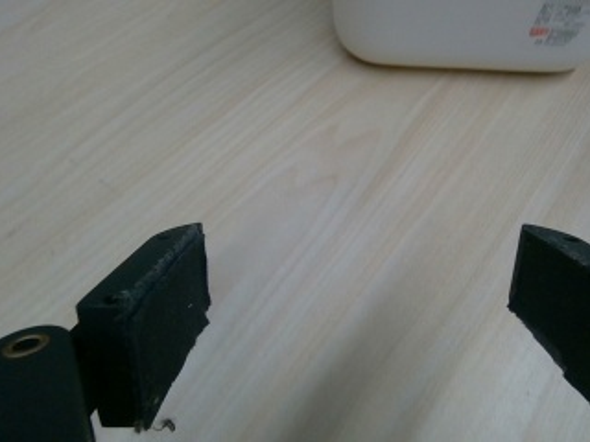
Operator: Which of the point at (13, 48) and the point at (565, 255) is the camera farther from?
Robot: The point at (13, 48)
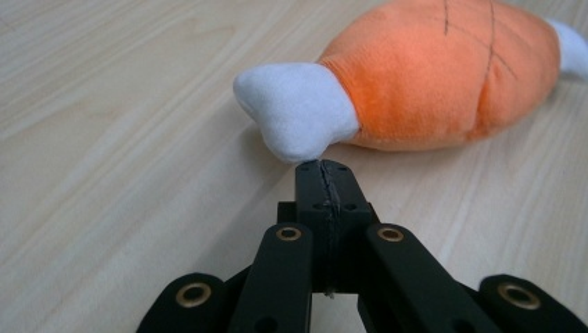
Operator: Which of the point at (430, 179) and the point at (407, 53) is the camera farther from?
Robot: The point at (430, 179)
